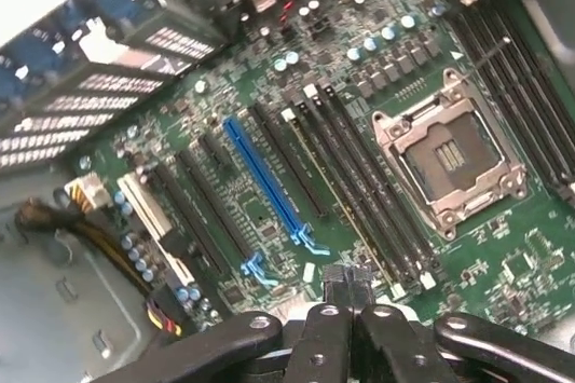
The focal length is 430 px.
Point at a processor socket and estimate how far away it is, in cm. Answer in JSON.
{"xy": [448, 149], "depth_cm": 28.8}
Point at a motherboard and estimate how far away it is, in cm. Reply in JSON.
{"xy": [388, 123], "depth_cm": 28.8}
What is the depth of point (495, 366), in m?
0.089
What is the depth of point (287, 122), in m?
0.291
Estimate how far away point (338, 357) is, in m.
0.084
